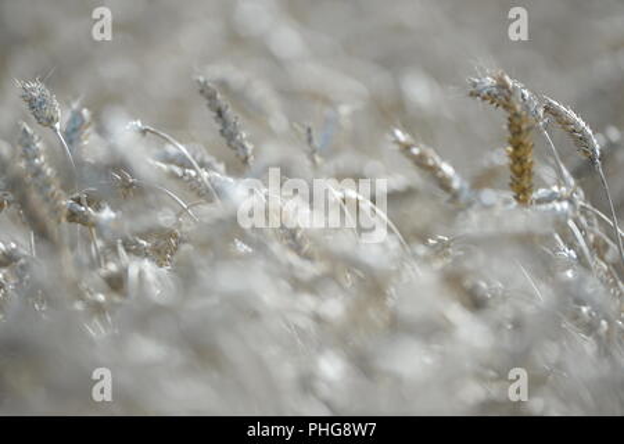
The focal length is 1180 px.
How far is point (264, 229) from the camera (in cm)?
61.0
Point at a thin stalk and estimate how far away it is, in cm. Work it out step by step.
Pixel: (185, 154)
Edges: (146, 125), (219, 203)
Span in the image = sqrt((219 - 146)^2 + (203 - 125)^2) = 107 px
Real span ≈ 6.5 cm
Distance = focal length * real span / span in the image = 1180 * 6.5 / 107 = 71.7 cm
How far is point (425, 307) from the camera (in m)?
0.53
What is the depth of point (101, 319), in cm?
63.9
